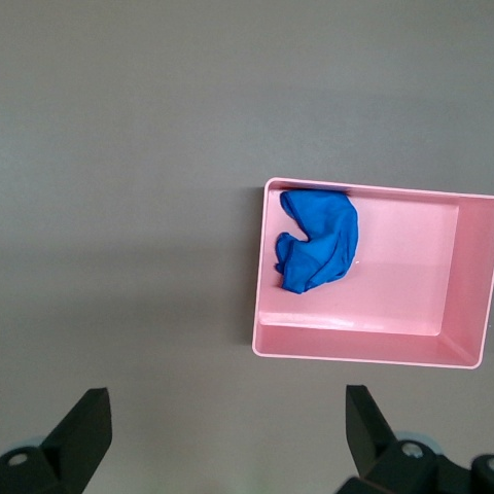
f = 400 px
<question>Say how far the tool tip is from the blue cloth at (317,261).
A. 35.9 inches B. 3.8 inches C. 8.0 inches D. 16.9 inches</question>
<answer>D. 16.9 inches</answer>
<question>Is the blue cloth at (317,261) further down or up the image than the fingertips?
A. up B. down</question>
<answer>A. up</answer>
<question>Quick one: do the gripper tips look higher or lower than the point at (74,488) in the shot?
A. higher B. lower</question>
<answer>A. higher</answer>
